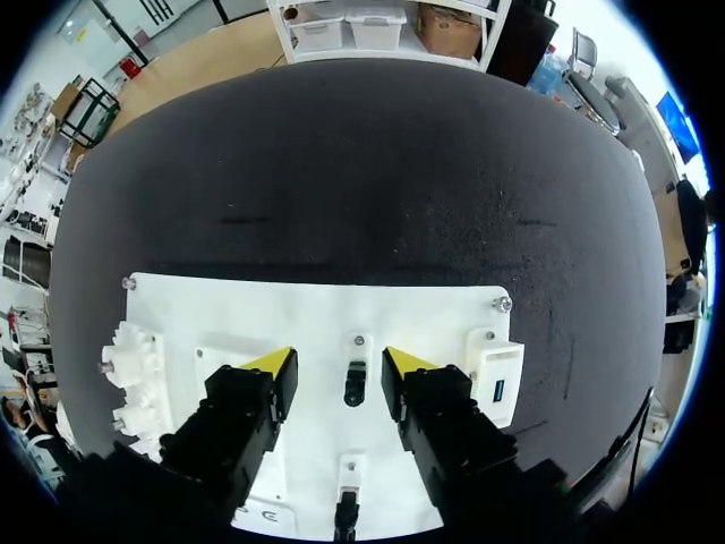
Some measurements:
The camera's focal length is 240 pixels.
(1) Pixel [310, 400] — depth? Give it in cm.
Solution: about 12.2 centimeters
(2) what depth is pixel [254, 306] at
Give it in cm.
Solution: about 13.3 centimeters
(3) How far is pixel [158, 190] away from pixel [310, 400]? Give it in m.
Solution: about 0.221 meters
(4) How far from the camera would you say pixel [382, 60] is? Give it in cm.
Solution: about 17.3 centimeters
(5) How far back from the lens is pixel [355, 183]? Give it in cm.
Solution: about 15.1 centimeters
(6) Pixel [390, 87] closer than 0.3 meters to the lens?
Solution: yes
